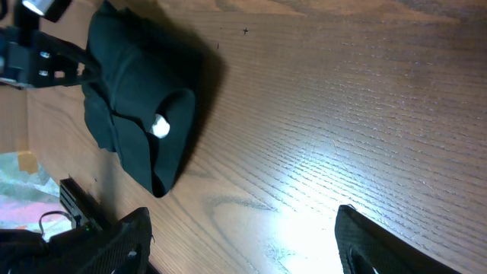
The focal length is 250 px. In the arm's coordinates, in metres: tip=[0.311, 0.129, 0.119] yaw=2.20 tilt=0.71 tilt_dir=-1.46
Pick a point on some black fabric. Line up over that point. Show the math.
Black fabric: at (144, 87)
Spot straight below the gripper: (339, 166)
Gap right in the image ≈ -0.191 m
Gap up in the image ≈ 0.069 m
Image right, in the arm's axes = (cos(yaw), sin(yaw)) = (cos(2.20), sin(2.20)) = (-0.589, 0.808)
Image up, in the arm's axes = (-sin(yaw), cos(yaw)) = (-0.808, -0.589)
Move = gap right × image right + gap up × image up = -0.191 × (-0.589, 0.808) + 0.069 × (-0.808, -0.589) = (0.057, -0.195) m
New position = tip + move = (0.311, 0.129) + (0.057, -0.195) = (0.368, -0.066) m
Length of the move = √(0.057² + (-0.195)²) = 0.203 m
Lined up before the move (within 0.02 m)? 0.203 ≥ 0.02, so no
